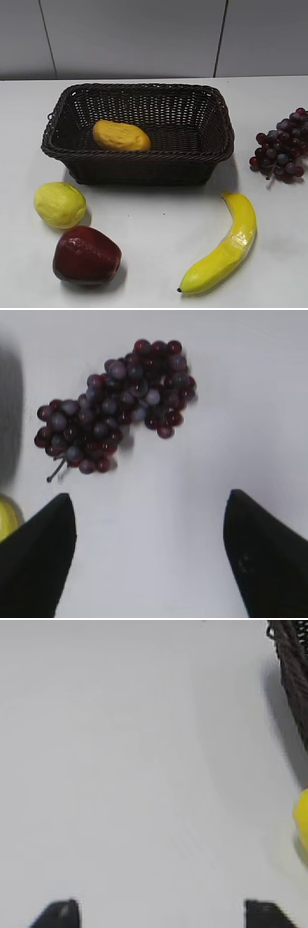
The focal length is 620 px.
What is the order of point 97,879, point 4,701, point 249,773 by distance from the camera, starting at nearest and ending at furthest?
point 97,879, point 249,773, point 4,701

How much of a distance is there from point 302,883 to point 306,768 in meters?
0.103

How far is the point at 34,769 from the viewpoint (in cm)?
47.1

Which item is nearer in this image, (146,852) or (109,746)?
(146,852)

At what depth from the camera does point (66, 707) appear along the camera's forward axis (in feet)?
1.713

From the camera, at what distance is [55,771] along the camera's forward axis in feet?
1.535

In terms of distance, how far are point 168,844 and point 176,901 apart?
4.5cm

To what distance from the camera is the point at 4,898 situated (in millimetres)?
391

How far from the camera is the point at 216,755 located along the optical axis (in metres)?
0.476

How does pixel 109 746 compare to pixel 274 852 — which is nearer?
pixel 274 852

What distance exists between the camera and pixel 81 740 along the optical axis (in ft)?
1.614

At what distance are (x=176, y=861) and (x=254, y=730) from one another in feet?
0.474

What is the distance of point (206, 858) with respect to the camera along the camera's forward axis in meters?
0.407

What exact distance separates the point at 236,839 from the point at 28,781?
161 mm

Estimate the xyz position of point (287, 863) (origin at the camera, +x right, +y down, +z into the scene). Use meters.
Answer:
(0.086, 0.058, 0.402)

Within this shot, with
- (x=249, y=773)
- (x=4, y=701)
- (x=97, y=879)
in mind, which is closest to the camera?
(x=97, y=879)

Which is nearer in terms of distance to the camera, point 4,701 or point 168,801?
point 168,801

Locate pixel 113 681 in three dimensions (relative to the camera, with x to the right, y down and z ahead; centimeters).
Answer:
(-3.6, -8.2, 54.8)

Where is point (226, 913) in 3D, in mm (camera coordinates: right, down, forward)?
(44, 85, 377)

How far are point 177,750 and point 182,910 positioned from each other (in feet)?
0.473

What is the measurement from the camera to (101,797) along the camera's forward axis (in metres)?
0.448

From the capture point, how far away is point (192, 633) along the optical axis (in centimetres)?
59.7
